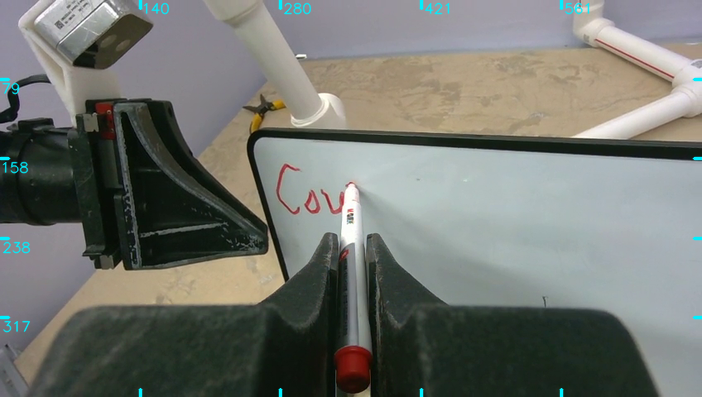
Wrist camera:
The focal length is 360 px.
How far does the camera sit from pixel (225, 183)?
58.9 cm.
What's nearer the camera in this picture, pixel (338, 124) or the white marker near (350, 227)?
The white marker near (350, 227).
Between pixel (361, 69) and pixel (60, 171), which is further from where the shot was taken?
Pixel (361, 69).
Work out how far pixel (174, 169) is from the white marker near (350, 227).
12.7 cm.
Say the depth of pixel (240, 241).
24.3 cm.
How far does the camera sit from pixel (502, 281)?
18.7 cm.
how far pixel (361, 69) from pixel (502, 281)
55.8 cm.
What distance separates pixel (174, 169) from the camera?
21.4 cm.
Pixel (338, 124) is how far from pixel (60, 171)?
18.0 cm.
